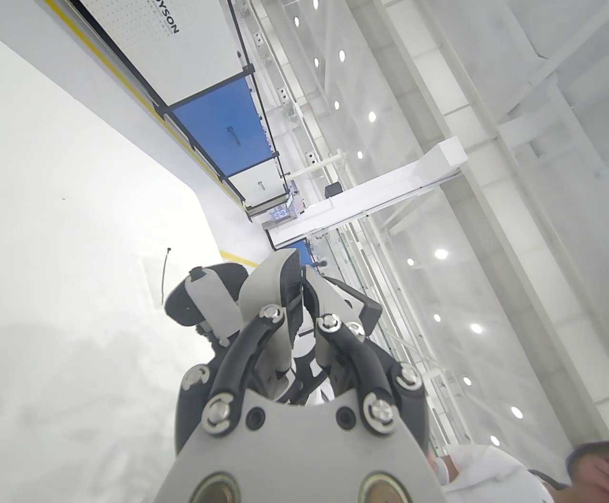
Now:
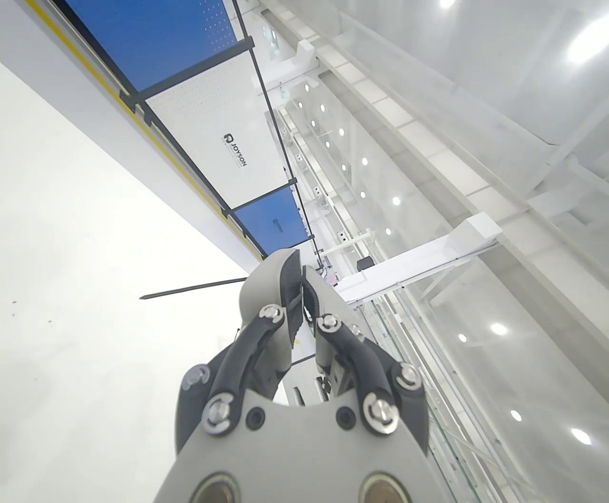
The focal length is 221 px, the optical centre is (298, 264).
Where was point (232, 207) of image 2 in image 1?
[169, 104]
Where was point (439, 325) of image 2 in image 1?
[392, 250]
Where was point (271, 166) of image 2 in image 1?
[222, 47]
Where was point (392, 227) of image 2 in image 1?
[364, 149]
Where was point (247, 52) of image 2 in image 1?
out of view
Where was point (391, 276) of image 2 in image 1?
[357, 204]
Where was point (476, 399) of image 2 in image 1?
[412, 311]
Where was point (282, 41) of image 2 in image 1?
out of view
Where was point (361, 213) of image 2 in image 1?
[332, 129]
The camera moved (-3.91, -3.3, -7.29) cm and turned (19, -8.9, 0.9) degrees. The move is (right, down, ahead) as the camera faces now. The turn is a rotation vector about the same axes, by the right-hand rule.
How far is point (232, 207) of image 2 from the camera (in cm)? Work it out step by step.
Same point in image 1: (169, 104)
Lens distortion: small
Without the rotation = (169, 104) rotated by (-19, 8.9, -0.9) degrees = (225, 205)
Disparity in x = 225 - 232 = -7 px, too small to triangulate
Estimated depth: about 250.4 cm
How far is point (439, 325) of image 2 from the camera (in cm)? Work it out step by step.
Same point in image 1: (392, 250)
Lens distortion: small
Without the rotation = (392, 250) rotated by (-19, 8.9, -0.9) degrees = (441, 325)
Disparity in x = 441 - 439 = 2 px, too small to triangulate
Estimated depth: about 410.8 cm
